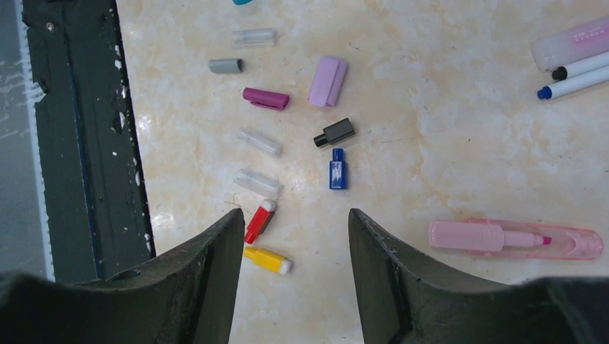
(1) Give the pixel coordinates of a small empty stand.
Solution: No small empty stand in view, so I can't say.
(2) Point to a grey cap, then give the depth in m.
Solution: <226, 66>, 0.284 m
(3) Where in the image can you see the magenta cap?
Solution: <266, 97>
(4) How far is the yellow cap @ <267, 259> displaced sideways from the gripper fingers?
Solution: 0.027 m left or so.
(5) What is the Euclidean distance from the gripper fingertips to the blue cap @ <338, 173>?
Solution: roughly 0.107 m
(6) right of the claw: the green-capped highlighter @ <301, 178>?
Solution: There isn't a green-capped highlighter in this view.
